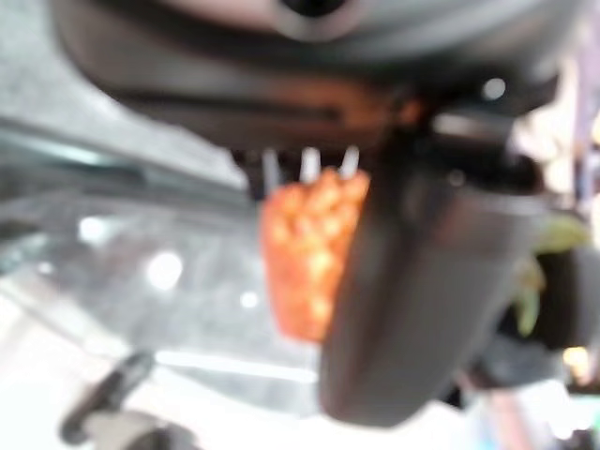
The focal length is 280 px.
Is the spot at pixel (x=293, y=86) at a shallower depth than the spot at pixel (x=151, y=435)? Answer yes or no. Yes
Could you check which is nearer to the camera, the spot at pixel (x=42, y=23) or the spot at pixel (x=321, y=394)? The spot at pixel (x=321, y=394)
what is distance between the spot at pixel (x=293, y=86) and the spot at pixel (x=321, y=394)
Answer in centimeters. 10.0 centimeters
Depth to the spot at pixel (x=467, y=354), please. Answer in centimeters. 7.0 centimeters
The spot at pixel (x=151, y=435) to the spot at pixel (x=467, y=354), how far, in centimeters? 38.8 centimeters
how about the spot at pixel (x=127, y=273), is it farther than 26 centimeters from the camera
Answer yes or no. Yes
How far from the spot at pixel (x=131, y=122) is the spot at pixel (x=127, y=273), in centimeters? 27.5 centimeters
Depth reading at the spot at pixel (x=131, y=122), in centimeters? 51.7 centimeters
